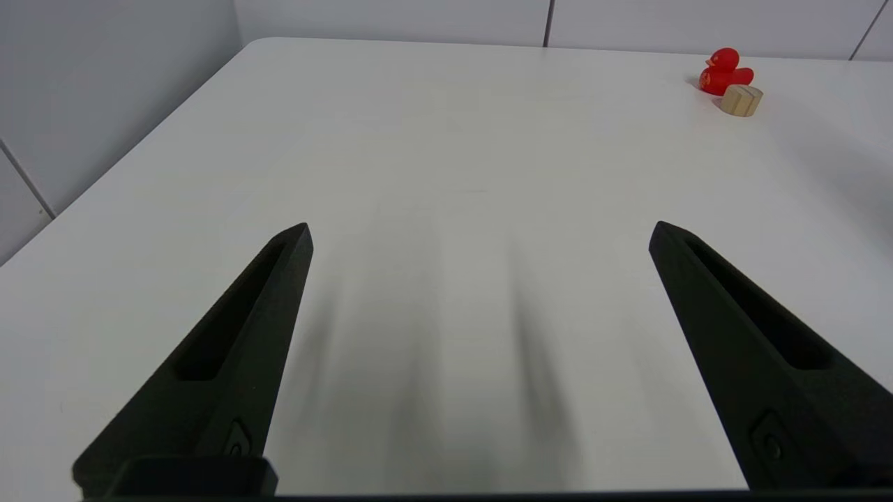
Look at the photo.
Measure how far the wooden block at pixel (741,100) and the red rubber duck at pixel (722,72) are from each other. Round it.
2 inches

